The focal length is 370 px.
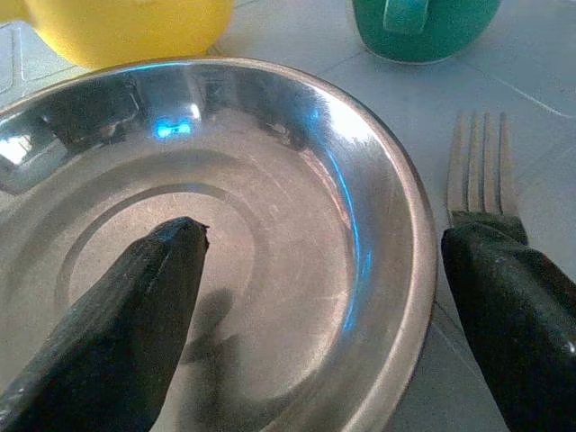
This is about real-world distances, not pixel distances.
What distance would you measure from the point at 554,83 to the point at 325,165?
125mm

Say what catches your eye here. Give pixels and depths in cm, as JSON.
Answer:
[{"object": "fork", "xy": [477, 166], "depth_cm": 13.7}]

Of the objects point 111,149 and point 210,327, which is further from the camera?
point 111,149

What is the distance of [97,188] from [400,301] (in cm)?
12.7

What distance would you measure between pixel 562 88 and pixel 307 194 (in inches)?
5.21

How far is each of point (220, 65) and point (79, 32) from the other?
0.209ft

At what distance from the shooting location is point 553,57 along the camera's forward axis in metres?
0.181

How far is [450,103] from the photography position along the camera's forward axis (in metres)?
0.164

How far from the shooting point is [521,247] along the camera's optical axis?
0.247ft

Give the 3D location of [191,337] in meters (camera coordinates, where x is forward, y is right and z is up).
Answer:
(0.107, -0.029, -0.036)

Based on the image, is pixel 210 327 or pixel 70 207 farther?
pixel 70 207

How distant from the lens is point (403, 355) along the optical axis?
66 millimetres

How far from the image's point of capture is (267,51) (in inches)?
8.17

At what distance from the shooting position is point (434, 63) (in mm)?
179

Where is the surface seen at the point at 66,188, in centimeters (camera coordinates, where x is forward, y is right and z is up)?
(14.5, -8.9, 1.0)

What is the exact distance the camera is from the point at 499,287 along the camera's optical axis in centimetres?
7.1

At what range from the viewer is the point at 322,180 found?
0.130 metres

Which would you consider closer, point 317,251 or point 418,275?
point 418,275
